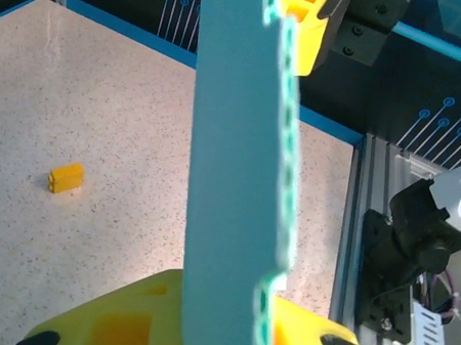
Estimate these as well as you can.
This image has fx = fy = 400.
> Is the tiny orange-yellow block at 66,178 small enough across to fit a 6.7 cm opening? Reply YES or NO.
YES.
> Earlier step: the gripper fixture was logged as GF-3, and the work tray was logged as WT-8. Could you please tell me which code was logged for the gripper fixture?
The gripper fixture was logged as GF-3.
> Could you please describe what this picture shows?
A close-up view over a pale speckled surface shows a small yellow block on the left, a tall teal piece in the middle, yellow-green gripper parts at the bottom, and dark panels with blue edging and black hardware around the far and right sides.
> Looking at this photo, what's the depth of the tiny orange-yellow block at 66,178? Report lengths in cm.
Roughly 50.4 cm.
